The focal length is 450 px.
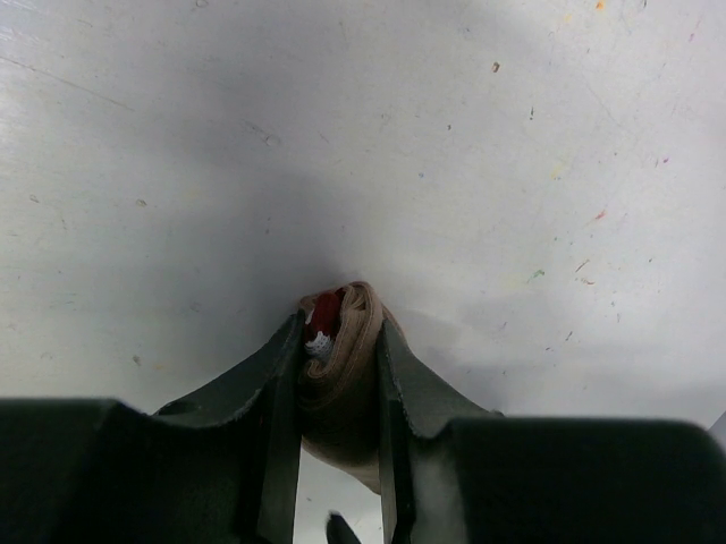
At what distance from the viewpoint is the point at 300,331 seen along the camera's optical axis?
12.9 centimetres

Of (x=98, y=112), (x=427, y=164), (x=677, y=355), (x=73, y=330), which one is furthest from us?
(x=677, y=355)

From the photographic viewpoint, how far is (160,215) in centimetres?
11.4

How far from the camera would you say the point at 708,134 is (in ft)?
0.69

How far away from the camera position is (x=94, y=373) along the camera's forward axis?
5.08 inches

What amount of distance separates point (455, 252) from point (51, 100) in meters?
0.13

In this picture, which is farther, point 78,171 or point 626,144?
point 626,144

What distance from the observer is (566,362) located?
0.879ft

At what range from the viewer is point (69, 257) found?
11.0cm

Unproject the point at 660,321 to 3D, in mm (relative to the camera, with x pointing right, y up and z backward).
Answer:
(207, -32, -304)

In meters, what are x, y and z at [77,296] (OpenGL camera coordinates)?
(-0.074, -0.006, -0.115)

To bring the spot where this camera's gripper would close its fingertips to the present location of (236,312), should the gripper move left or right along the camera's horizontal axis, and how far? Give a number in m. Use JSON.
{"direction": "left", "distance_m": 0.034}

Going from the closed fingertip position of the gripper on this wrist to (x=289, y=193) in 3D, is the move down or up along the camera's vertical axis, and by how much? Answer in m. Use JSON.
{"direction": "up", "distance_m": 0.041}

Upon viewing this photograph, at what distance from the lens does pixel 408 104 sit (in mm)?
131

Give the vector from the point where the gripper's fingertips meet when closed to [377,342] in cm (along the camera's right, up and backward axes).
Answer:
(1.0, -0.2, 2.3)

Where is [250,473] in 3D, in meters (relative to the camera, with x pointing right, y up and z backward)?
(-0.018, -0.031, -0.070)

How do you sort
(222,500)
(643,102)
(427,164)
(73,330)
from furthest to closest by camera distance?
(643,102) → (427,164) → (73,330) → (222,500)

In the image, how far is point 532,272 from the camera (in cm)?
20.4

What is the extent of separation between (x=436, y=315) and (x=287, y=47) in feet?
0.39

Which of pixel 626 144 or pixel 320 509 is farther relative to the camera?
pixel 320 509

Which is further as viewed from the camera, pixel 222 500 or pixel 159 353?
pixel 159 353

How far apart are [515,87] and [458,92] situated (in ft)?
0.08

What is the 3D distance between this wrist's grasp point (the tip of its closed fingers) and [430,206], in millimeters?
52

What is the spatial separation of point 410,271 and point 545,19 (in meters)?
0.09

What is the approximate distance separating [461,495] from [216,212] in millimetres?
103

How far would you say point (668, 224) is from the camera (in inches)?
9.43

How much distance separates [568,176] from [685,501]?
17.2cm
